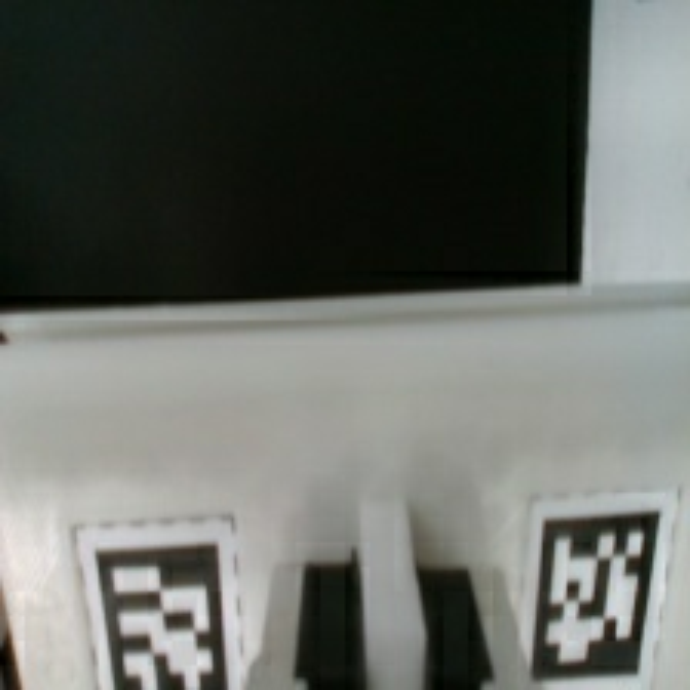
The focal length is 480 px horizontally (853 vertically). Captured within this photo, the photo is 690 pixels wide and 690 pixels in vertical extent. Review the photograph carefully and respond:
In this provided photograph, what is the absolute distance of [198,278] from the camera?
133 millimetres

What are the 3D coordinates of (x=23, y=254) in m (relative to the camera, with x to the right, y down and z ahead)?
(-0.086, -0.013, 0.128)

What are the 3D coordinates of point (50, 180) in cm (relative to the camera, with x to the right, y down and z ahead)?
(-7.7, -2.3, 12.6)

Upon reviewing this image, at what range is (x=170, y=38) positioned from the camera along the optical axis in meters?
0.122

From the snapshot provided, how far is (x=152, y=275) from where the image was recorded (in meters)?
0.132

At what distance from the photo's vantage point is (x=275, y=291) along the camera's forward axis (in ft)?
0.444

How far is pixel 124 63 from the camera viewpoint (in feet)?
0.400

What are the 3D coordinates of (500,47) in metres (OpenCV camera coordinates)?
(0.039, -0.043, 0.128)

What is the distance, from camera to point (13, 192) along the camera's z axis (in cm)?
12.5

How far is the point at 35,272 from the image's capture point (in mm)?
129

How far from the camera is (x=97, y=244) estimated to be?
12.9 centimetres

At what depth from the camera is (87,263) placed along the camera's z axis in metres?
0.130
